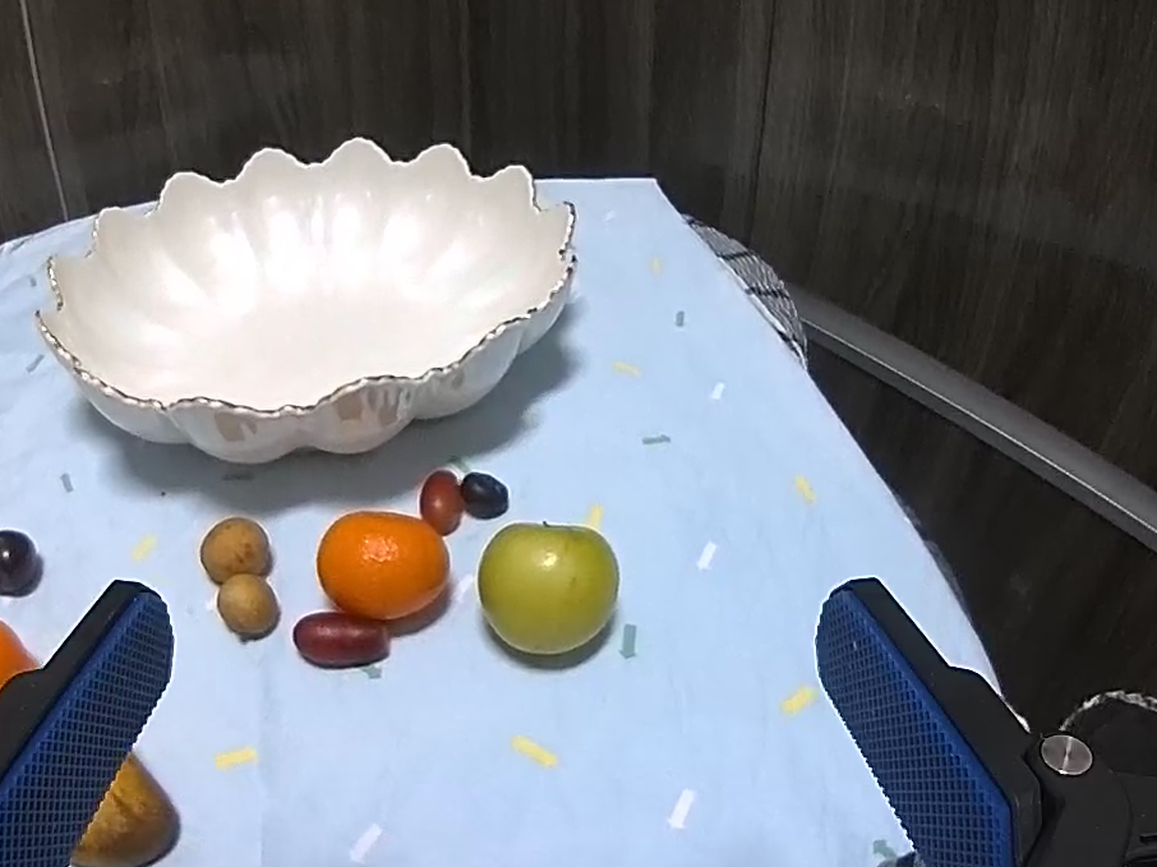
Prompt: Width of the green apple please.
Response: 46 mm, roughly.

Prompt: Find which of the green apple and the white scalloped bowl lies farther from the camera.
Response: The white scalloped bowl is further away.

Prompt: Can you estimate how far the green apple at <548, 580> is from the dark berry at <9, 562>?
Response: About 220 mm apart.

